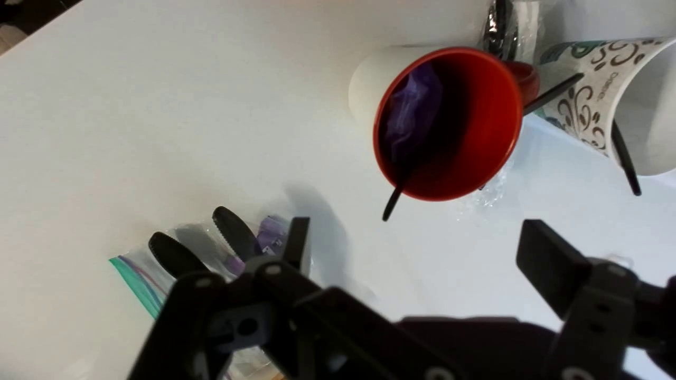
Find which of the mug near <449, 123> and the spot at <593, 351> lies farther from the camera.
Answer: The mug near <449, 123>
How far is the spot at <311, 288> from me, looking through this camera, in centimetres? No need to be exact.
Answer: 10 cm
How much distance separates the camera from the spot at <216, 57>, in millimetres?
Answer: 277 mm
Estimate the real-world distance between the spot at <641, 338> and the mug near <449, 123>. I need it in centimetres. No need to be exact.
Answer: 19 cm
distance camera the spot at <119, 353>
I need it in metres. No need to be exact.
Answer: 0.37 m
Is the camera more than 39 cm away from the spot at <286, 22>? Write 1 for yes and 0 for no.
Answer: 0
